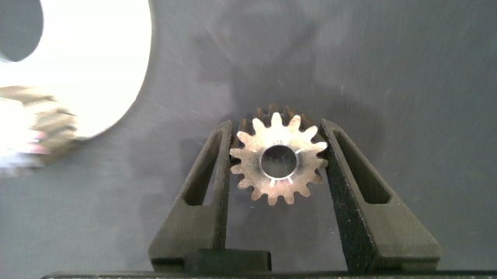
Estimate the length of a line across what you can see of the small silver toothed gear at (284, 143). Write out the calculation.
Actual size ≈ 3.7 cm
Opposite edges: (265, 194), (295, 115)
Size in pixels = √((295 - 265)² + (194 - 115)²) = 85 px
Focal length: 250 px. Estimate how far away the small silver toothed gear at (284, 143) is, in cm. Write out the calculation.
Depth = focal length · actual size / size in pixels = 250 · 3.7 / 85 = 10.9 cm
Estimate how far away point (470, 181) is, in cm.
14.4
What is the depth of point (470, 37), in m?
0.12
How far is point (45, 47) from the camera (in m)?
0.13
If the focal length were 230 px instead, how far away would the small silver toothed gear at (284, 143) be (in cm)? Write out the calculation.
Depth = focal length · actual size / size in pixels = 230 · 3.7 / 85 = 10.0 cm
